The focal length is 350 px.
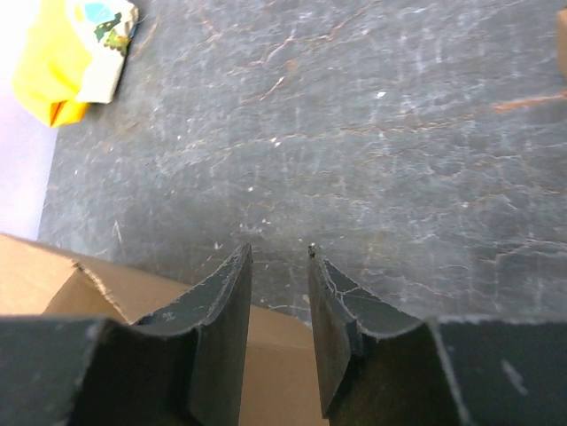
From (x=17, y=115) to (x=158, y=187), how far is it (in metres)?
0.512

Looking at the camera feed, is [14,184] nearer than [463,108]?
No

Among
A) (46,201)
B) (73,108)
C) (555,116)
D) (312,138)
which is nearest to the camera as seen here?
(555,116)

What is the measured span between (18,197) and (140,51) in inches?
19.05

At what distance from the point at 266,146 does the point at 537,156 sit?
0.219 metres

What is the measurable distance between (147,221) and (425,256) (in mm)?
364

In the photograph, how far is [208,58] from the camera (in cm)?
41.5

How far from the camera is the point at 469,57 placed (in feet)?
0.757

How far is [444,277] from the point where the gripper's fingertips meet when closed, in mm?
136

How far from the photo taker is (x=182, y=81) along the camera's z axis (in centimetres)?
44.7

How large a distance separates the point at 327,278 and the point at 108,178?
0.545 m

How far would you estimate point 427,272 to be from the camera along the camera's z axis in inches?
9.26

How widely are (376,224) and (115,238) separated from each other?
41.5 centimetres

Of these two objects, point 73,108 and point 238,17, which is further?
point 73,108

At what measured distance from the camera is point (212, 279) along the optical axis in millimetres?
104

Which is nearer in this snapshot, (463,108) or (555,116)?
(555,116)

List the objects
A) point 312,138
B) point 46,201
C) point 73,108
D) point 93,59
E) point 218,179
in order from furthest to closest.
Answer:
1. point 46,201
2. point 73,108
3. point 93,59
4. point 218,179
5. point 312,138

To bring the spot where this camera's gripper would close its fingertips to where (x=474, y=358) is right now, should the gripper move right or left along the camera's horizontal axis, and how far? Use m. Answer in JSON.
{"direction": "right", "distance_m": 0.020}

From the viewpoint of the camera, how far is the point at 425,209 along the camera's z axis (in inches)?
9.45

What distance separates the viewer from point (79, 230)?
2.004ft

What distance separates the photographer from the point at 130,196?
0.502 meters

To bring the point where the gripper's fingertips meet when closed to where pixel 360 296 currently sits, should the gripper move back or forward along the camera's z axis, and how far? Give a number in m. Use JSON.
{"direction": "back", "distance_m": 0.059}

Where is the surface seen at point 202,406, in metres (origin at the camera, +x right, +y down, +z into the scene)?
(-0.016, 0.037, 0.066)

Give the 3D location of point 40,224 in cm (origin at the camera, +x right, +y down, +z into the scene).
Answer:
(-53.2, 2.2, 74.9)

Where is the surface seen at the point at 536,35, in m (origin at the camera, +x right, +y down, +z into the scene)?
(0.154, -0.109, 0.208)

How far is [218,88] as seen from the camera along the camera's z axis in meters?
0.397

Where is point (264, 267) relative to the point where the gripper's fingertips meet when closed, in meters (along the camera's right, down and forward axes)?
(-0.016, 0.034, 0.178)
